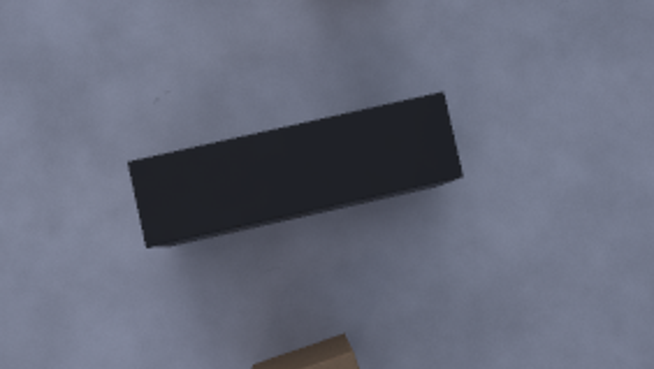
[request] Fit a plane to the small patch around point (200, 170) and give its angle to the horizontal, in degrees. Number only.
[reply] 0
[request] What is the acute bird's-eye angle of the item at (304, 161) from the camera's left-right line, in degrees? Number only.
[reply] 13
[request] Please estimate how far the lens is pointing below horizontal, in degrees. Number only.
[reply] 86
